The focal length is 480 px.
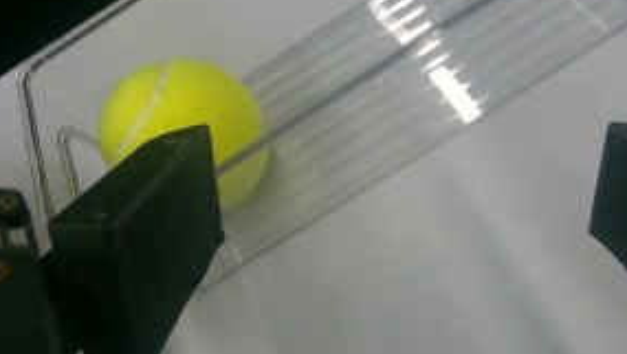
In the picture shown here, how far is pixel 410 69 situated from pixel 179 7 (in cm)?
16.3

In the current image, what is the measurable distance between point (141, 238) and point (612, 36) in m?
0.212

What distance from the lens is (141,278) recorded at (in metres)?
0.074

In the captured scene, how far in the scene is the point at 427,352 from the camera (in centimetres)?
18.2

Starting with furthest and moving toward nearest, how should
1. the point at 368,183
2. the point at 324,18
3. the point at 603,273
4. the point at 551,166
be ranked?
the point at 324,18 → the point at 368,183 → the point at 551,166 → the point at 603,273

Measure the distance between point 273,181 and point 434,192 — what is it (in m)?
0.077

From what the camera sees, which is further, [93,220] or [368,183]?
[368,183]

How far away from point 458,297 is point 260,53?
16.5 cm

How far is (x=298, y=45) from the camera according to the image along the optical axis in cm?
25.8

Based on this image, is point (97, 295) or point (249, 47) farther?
point (249, 47)

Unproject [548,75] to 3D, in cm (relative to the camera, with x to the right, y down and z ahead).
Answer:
(10.5, -4.5, 20.0)

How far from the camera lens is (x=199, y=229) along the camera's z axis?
0.301ft

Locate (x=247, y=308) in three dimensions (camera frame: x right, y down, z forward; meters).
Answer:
(-0.028, 0.058, 0.218)

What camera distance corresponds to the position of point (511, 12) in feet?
0.712

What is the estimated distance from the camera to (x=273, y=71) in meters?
0.257

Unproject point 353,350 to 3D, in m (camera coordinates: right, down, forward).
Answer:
(0.016, 0.070, 0.193)

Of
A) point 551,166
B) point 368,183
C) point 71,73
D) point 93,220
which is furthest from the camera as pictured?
point 71,73

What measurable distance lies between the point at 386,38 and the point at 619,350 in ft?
0.557

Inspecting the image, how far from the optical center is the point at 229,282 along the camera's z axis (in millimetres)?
225

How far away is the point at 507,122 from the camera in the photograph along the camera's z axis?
20.1 centimetres

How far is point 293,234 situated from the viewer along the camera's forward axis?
221 mm

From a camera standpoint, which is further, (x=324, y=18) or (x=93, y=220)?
(x=324, y=18)

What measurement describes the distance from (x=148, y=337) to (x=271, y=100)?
0.185 metres
